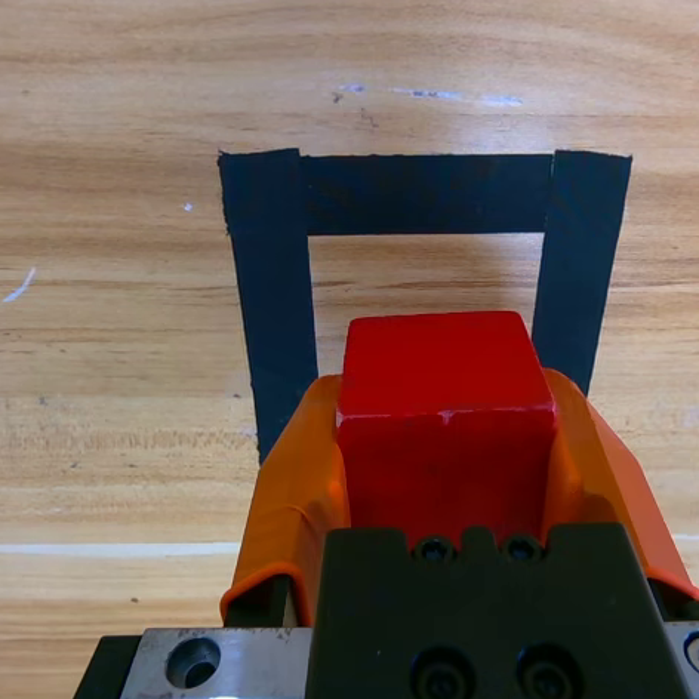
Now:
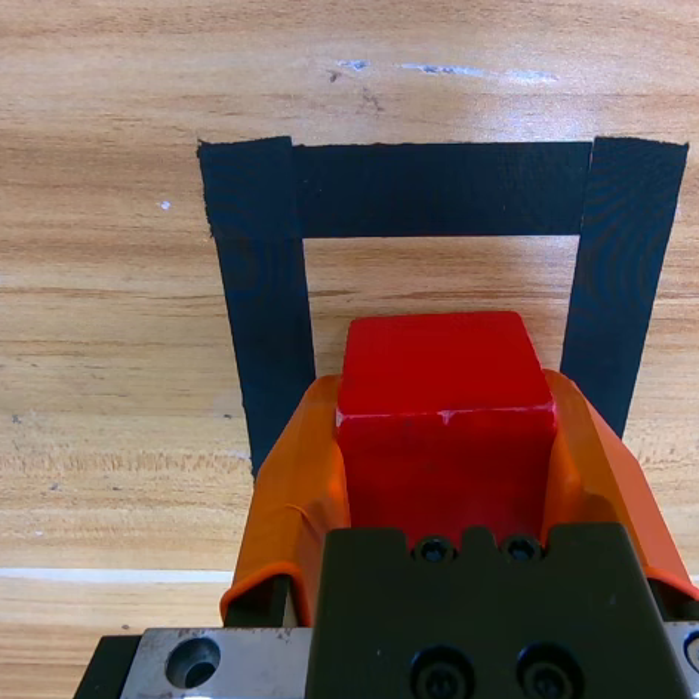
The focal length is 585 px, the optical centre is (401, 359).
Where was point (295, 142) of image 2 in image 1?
[302, 153]
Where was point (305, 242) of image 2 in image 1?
[310, 239]
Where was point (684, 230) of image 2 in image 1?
[631, 228]
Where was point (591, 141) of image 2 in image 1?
[552, 153]
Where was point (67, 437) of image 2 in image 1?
[89, 417]
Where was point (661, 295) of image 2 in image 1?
[613, 284]
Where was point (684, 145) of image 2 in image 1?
[629, 158]
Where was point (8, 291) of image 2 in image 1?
[43, 283]
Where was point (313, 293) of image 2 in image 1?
[316, 284]
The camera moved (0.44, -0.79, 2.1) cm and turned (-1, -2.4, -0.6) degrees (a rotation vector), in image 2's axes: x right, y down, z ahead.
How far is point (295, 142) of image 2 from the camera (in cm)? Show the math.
Same point in image 1: (302, 153)
Lens distortion: small
With the camera's turn undone = (302, 153) rotated by (1, 2.4, 0.6) degrees = (329, 142)
Disparity in x = 329 - 295 = 34 px
Pixels from centre = 329 - 401 = -72 px
Depth = (focal length * move right - pixels from centre * move ahead) / disparity = (585 * 0.44 - (-72) * 2.1) / 34 = (257.4 - (-151.2)) / 34 = 408.6 / 34 = 12.0 cm
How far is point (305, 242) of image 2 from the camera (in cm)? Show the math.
Same point in image 1: (310, 239)
Lens distortion: small
With the camera's turn undone = (310, 239) rotated by (1, 2.4, 0.6) degrees = (336, 228)
Disparity in x = 336 - 305 = 31 px
Pixels from centre = 336 - 401 = -65 px
Depth = (focal length * move right - pixels from centre * move ahead) / disparity = (585 * 0.44 - (-65) * 2.1) / 31 = (257.4 - (-136.5)) / 31 = 393.9 / 31 = 12.7 cm
